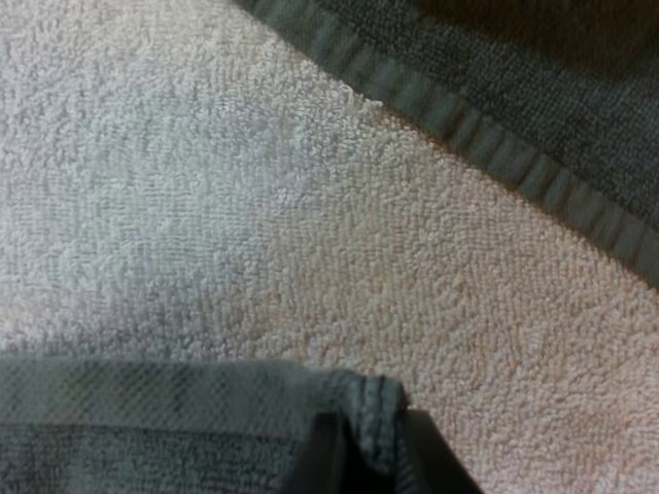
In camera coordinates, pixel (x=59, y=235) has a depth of 0.175 m.
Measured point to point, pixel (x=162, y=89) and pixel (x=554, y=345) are 0.132 m apart.
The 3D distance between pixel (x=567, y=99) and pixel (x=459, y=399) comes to 0.090 m.
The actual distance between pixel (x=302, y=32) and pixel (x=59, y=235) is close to 0.088 m.
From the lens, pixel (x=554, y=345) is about 0.177 m away.
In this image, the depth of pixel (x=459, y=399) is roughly 0.174 m.
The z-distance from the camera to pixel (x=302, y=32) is 0.178 m.
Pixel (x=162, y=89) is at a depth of 0.178 m.
